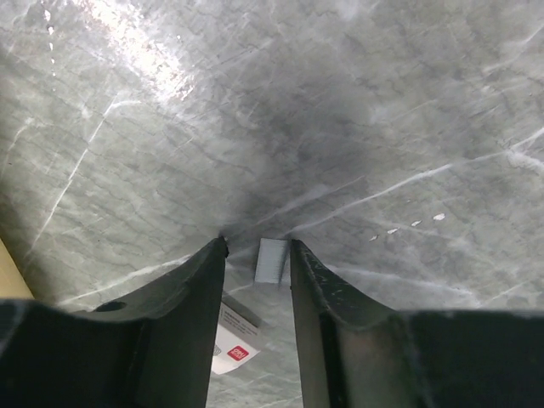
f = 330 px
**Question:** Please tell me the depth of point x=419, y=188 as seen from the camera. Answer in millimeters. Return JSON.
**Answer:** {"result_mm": 137}

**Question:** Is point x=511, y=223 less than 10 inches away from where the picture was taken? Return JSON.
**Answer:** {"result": true}

